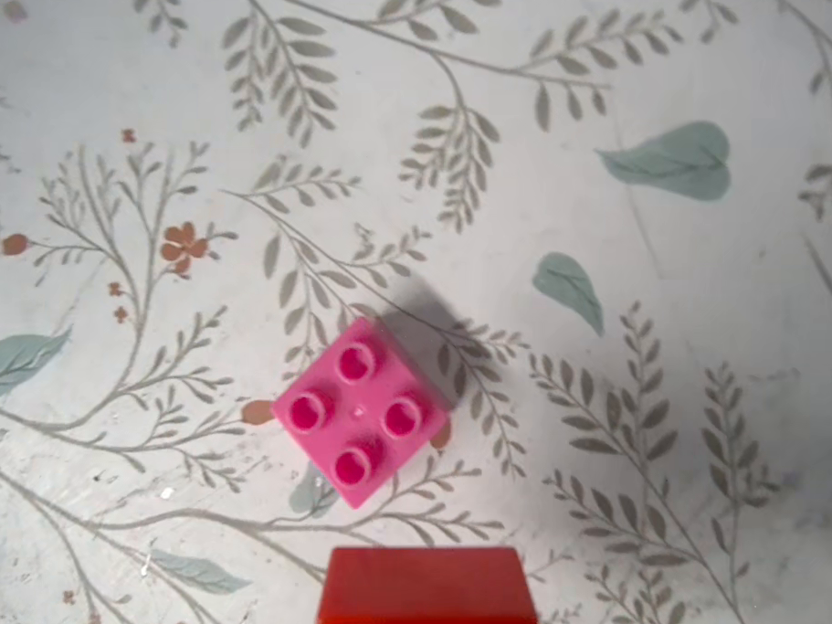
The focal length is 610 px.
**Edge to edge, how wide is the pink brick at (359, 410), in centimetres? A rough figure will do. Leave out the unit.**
3

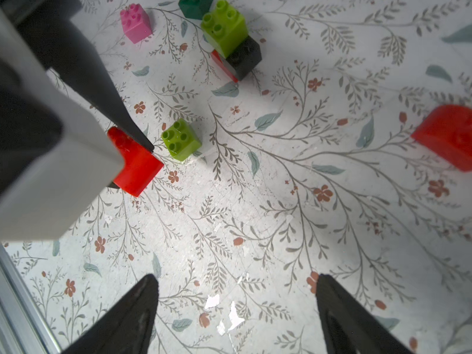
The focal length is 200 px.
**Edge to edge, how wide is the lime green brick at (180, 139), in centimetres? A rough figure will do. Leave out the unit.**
3

